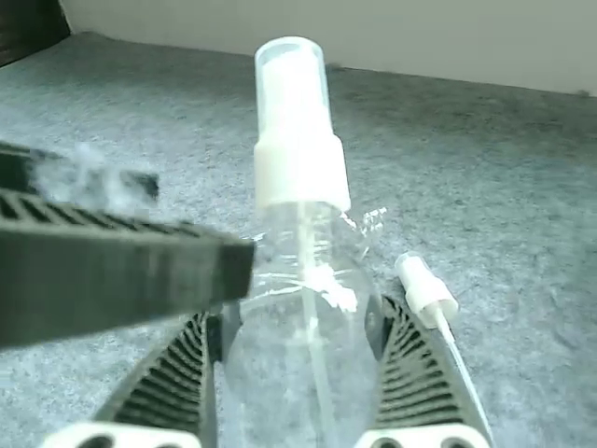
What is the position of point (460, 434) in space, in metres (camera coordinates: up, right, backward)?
(-0.037, 0.026, -0.074)

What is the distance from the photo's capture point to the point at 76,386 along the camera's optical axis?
218 millimetres

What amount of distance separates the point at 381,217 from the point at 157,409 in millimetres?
225

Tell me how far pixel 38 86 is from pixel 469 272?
552 millimetres

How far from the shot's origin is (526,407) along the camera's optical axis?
19.0 cm

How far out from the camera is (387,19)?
42.5 centimetres

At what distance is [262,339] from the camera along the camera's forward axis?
9.9 centimetres

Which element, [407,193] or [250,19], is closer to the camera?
[407,193]

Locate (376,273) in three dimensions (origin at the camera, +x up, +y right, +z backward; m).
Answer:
(-0.029, 0.040, -0.254)

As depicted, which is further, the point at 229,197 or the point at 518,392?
the point at 229,197

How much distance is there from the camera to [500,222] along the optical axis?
0.903 feet

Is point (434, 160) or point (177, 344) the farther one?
point (434, 160)

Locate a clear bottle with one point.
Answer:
(299, 328)

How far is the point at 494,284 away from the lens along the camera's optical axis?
0.240 m

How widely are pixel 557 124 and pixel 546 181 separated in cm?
8.2

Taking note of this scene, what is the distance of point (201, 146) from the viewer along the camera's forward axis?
38.2cm

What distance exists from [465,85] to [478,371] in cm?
30.7

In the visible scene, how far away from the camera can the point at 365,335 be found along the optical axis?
4.00 inches
